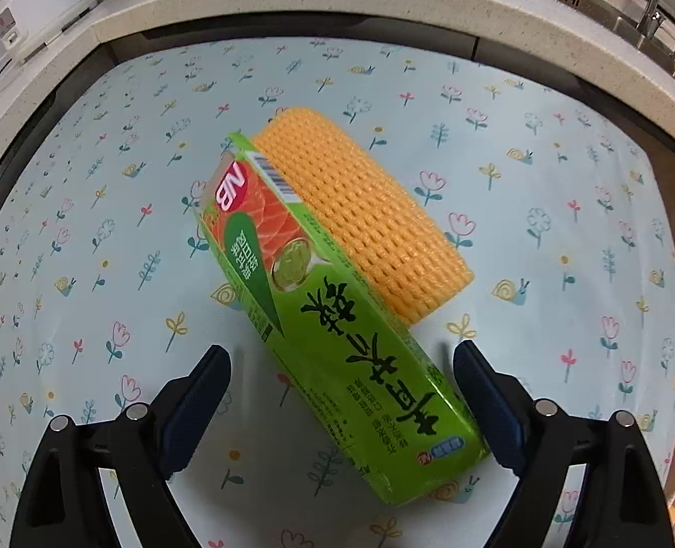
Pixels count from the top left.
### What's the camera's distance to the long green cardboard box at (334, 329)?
Around 10 centimetres

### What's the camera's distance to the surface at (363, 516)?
Around 10 centimetres

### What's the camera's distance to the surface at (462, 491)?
Around 10 centimetres

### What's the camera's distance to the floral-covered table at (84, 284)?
Around 15 centimetres

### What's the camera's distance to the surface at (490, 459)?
Around 11 centimetres

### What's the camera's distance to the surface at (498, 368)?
Around 12 centimetres

